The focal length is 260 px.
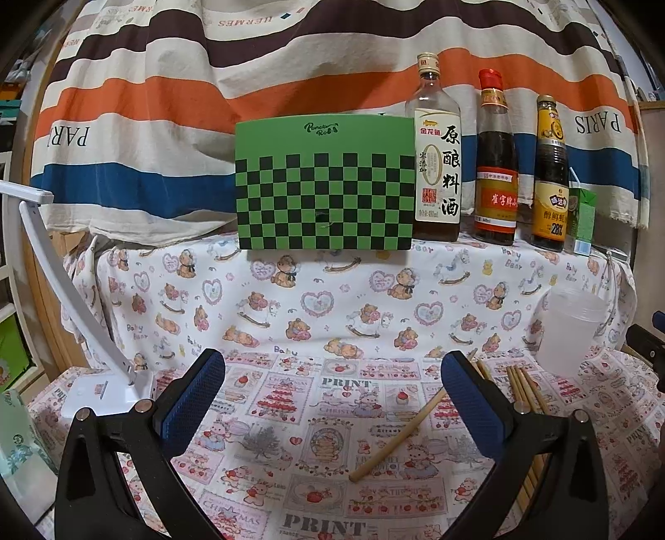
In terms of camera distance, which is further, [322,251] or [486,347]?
[486,347]

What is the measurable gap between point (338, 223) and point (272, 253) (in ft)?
0.274

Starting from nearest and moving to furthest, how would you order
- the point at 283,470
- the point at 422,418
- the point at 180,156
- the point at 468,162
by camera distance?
the point at 283,470 < the point at 422,418 < the point at 180,156 < the point at 468,162

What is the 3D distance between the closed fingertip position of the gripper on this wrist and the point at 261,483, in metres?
0.132

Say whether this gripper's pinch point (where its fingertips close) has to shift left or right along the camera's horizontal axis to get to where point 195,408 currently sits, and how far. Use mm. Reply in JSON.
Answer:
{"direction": "left", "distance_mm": 49}

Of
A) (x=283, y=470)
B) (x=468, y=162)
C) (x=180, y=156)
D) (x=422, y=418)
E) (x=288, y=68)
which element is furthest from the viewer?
(x=468, y=162)

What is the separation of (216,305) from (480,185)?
37.7 centimetres

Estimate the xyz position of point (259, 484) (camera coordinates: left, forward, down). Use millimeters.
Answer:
(54, 140, 156)

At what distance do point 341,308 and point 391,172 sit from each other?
0.158 metres

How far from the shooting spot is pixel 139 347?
31.3cm

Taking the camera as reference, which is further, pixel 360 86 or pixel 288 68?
pixel 360 86

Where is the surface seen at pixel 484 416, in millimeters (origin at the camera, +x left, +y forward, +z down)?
(-50, 63, 45)

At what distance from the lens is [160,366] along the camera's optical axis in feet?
1.109

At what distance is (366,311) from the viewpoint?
0.292 metres

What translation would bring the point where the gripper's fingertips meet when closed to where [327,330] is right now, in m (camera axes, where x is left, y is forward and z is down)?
(0.004, 0.170, 0.029)

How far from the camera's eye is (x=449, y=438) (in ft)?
0.583

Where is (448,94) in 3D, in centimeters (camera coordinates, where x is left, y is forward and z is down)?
(-16.3, 25.8, -25.2)

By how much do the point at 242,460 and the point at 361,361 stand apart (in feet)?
0.620

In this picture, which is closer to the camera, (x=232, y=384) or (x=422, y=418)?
(x=422, y=418)

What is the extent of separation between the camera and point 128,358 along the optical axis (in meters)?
0.298

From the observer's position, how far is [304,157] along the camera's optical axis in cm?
21.8

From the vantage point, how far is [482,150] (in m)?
0.267

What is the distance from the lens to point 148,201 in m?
0.273

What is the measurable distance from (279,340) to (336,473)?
183mm

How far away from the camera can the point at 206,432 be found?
18.3 cm

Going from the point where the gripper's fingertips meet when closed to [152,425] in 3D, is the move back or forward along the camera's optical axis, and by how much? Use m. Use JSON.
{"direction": "back", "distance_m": 0.075}

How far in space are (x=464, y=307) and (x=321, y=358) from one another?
0.191 metres
